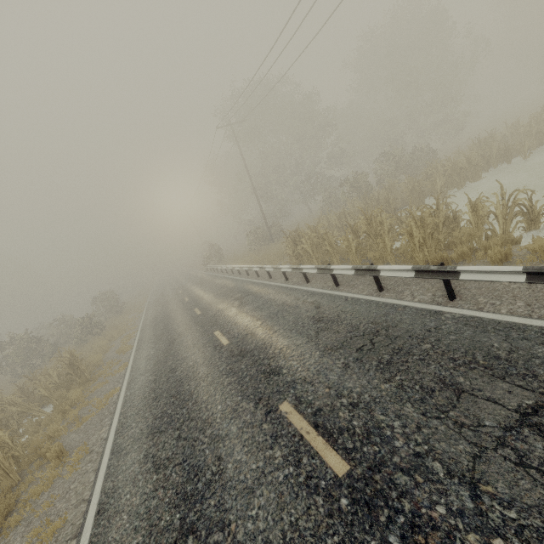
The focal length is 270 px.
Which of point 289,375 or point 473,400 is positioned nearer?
point 473,400

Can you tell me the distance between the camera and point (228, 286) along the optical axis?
17.5 m

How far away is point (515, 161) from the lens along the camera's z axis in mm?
15664

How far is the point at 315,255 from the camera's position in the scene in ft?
40.6

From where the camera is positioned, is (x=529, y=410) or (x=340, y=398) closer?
(x=529, y=410)

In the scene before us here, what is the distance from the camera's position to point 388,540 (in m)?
2.51

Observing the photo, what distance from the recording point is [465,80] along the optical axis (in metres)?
29.3

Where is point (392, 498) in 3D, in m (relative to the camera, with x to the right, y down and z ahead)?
(1.24, 2.33, 2.80)

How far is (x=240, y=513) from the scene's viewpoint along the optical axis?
340 centimetres

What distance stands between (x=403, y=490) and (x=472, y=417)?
1187mm

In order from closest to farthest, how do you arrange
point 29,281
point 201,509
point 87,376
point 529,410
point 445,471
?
point 445,471, point 529,410, point 201,509, point 87,376, point 29,281

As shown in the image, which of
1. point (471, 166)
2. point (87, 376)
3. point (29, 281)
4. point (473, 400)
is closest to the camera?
point (473, 400)

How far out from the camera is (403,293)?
7.05 metres

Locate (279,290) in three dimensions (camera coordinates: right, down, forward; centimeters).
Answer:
(31, 79, 1177)

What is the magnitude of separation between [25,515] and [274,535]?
248 inches

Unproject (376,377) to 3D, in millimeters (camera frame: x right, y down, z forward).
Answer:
(1702, 1730, 4445)

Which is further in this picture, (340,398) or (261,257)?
(261,257)

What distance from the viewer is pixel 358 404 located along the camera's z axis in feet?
13.5

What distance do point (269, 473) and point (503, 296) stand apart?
17.3 ft

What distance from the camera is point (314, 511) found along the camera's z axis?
3029mm
